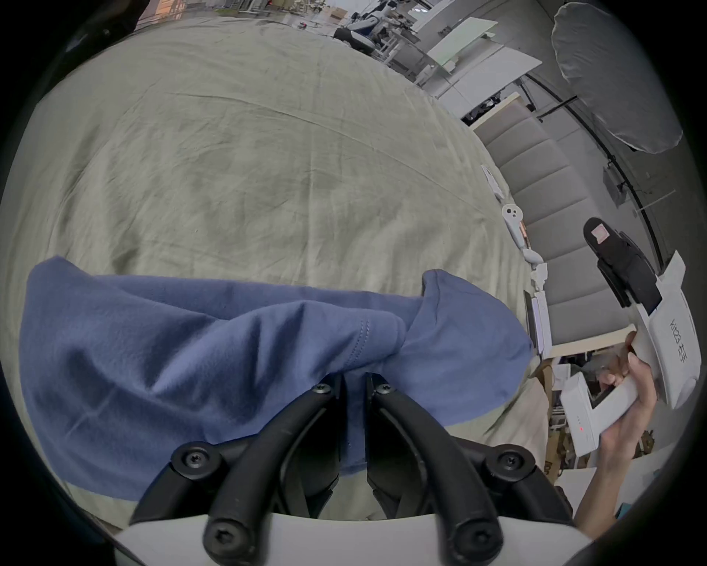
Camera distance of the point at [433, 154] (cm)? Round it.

About 33 cm.

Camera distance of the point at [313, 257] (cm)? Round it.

About 14 cm.

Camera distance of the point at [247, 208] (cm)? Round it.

About 12 cm.

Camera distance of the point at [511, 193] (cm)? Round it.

About 68 cm.

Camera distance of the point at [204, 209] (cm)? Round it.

About 11 cm.

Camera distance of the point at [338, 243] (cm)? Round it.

About 15 cm.

